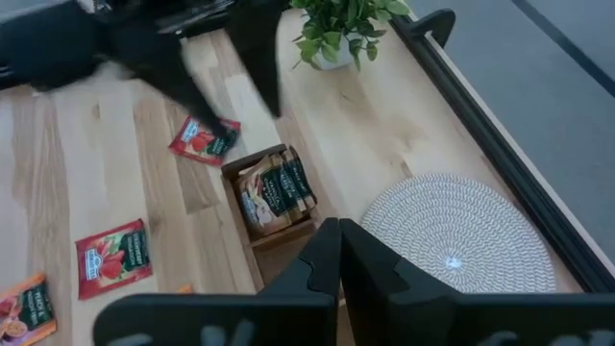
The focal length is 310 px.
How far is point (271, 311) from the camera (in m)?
0.036
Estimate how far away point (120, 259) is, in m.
0.330
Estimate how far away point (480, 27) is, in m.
1.647
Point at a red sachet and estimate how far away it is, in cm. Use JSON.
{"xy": [111, 251], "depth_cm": 33.3}
